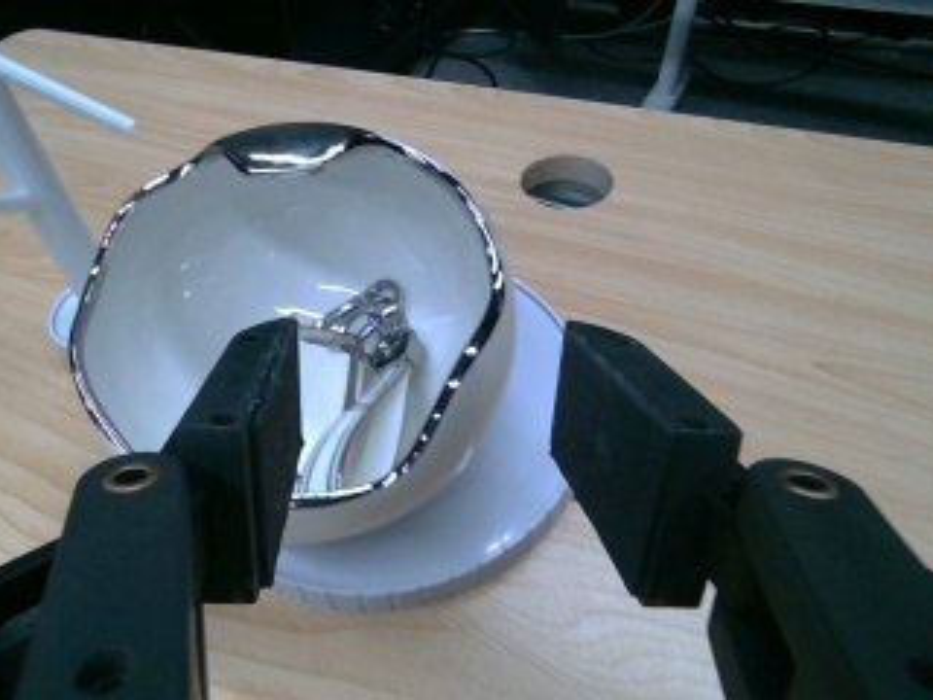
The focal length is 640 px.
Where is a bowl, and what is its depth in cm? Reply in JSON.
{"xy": [307, 226], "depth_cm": 24.3}
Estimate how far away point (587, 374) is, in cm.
9.4
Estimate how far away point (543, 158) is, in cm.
36.7
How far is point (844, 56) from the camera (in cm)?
157.1
